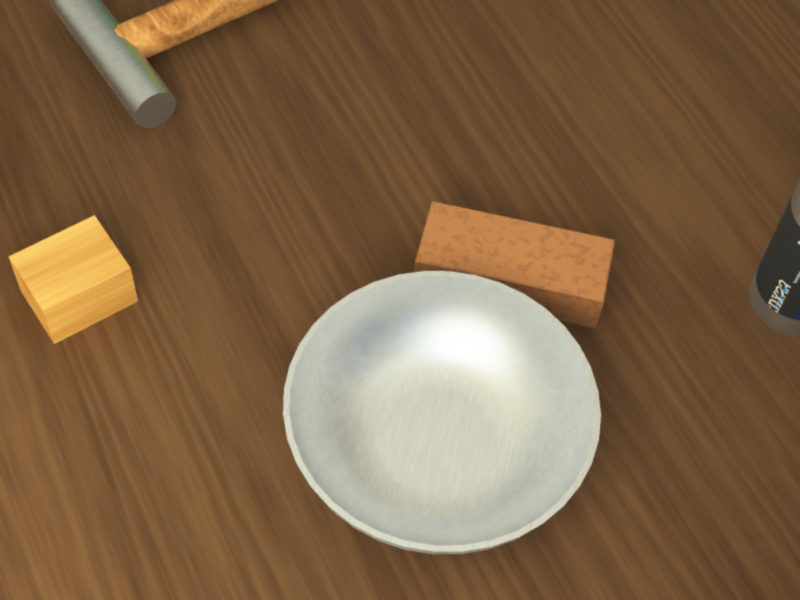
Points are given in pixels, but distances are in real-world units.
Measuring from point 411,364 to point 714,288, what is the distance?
0.584 feet

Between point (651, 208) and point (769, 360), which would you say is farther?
point (651, 208)

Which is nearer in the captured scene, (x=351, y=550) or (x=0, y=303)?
(x=351, y=550)

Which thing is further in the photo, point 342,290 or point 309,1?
point 309,1

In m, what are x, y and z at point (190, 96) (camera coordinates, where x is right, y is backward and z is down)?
(-0.125, -0.814, -0.122)

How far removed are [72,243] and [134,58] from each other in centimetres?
13.8

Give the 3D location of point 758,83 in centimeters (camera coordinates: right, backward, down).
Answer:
(22.1, -83.8, -13.3)

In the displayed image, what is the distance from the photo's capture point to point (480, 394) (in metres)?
0.71

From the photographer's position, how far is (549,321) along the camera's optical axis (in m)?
0.69

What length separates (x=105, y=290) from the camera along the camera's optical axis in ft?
2.32

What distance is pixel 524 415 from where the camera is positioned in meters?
0.70

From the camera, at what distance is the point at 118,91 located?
2.595 feet

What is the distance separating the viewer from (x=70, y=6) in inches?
32.14

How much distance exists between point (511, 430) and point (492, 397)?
0.83 inches

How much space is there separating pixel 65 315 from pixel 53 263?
28 millimetres

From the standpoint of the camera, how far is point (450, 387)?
70.8 cm

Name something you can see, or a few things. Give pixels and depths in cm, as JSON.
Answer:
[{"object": "bowl", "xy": [441, 412], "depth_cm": 70.0}]

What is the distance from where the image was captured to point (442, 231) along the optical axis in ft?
2.40
